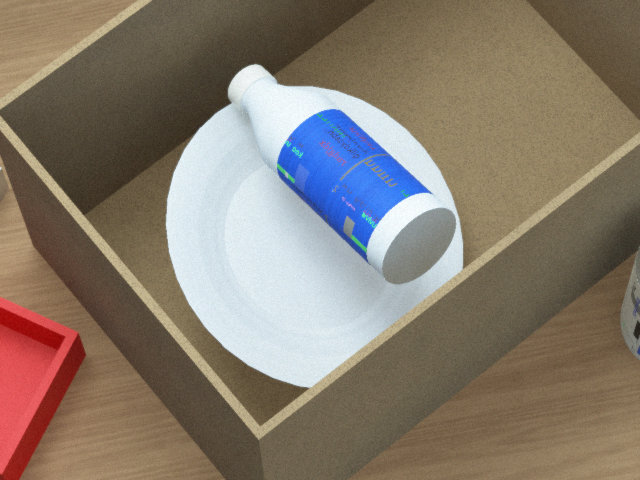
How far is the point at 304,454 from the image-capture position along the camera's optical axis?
1438 mm

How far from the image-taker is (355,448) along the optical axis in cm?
151.2

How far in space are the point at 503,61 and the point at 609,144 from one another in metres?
0.094

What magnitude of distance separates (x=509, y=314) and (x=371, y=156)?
0.459ft

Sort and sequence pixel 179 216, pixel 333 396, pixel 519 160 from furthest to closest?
pixel 519 160, pixel 179 216, pixel 333 396

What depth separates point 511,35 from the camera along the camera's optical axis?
1.672 meters

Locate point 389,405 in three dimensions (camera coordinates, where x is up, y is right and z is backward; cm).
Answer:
(-10.2, 4.3, -148.5)

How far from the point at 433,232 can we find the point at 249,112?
0.154 m

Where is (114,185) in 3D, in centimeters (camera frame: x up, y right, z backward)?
(3.7, -13.8, -162.5)

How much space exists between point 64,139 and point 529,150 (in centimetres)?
32.8

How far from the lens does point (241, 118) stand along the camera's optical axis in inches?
61.18

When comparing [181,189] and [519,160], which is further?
[519,160]

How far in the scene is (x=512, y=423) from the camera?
1.574 m

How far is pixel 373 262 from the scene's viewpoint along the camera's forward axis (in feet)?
4.743

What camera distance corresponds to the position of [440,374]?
1.512 meters

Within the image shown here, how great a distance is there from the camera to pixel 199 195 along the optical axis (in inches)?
60.30

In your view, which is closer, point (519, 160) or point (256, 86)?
point (256, 86)

